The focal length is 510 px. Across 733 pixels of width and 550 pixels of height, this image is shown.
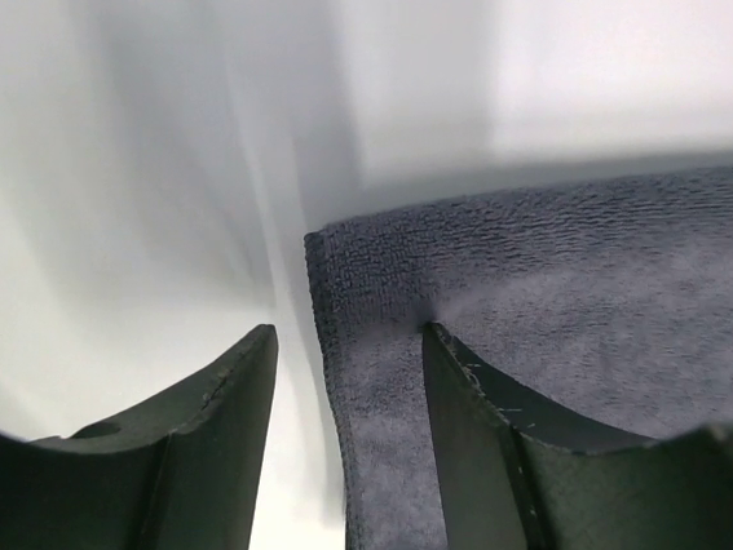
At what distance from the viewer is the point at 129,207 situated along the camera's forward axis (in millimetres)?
143

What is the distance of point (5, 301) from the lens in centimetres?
15.7

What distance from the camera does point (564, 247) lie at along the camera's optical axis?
0.148 meters

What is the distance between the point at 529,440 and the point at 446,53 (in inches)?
3.83

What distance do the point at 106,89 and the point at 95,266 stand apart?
0.054 meters

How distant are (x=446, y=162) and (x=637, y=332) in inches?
3.48

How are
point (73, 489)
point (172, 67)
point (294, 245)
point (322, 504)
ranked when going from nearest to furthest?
point (73, 489) → point (172, 67) → point (294, 245) → point (322, 504)

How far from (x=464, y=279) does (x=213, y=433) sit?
0.298ft

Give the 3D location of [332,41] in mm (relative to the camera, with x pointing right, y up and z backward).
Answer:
(-8, 57, -123)

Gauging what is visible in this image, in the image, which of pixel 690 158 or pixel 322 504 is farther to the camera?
pixel 322 504

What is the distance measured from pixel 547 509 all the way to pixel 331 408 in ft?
0.393

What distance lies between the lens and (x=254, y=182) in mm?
141

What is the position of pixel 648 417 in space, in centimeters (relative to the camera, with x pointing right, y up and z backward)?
(10.1, -5.1, -18.2)

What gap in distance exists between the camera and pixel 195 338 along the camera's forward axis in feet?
0.549

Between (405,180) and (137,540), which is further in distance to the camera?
(405,180)

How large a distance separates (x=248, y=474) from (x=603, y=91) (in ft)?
0.423

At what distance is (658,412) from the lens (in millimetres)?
182

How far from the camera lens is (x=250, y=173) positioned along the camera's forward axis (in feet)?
0.457

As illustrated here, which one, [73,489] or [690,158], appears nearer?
[73,489]

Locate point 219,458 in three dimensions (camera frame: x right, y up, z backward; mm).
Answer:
(-25, -31, -85)

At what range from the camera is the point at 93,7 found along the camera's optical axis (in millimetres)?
117

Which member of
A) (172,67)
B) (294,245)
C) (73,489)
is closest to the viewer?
(73,489)

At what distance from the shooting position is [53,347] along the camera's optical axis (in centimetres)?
16.7
